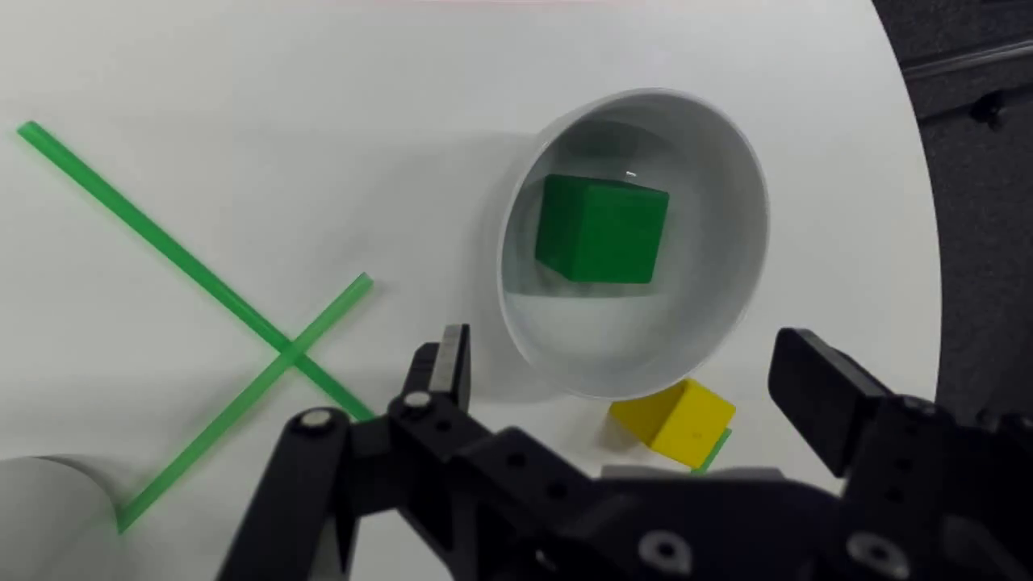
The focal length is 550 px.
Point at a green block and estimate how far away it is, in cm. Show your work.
Position in the image: (621, 234)
Edge pixels: (537, 223), (660, 240)
Size in the image = √((660 − 537)² + (240 − 223)²) = 124 px
Real size ≈ 6.9 cm
Depth = focal length × real size / size in the image = 550 × 6.9 / 124 = 30.6 cm
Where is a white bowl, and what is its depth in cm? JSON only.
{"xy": [616, 348], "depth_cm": 34.9}
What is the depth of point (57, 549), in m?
0.222
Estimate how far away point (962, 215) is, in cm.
163.4
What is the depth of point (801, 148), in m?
0.387
